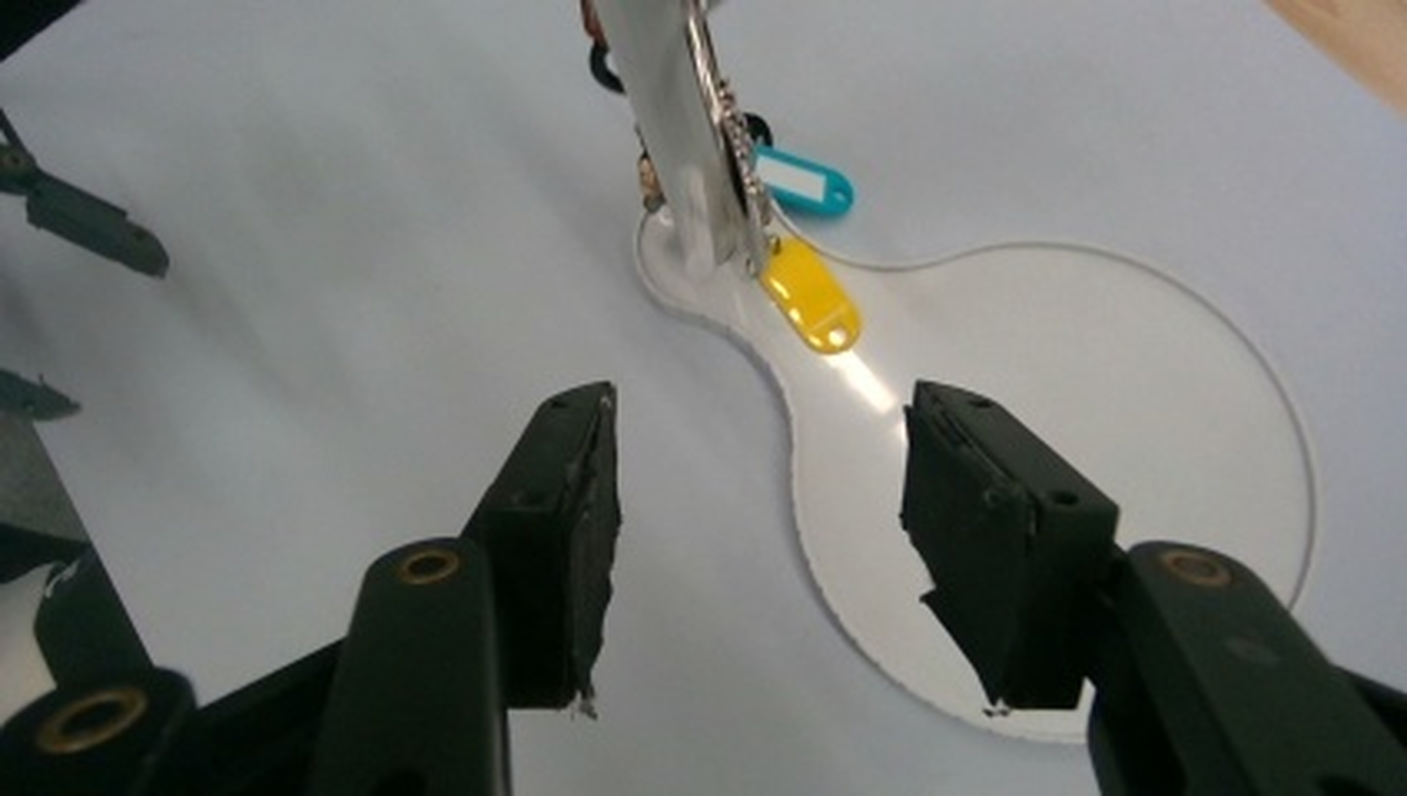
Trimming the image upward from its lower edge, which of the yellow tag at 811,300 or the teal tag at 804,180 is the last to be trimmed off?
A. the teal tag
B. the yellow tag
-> A. the teal tag
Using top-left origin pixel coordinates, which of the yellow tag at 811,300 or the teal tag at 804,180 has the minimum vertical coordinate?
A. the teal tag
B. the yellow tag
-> A. the teal tag
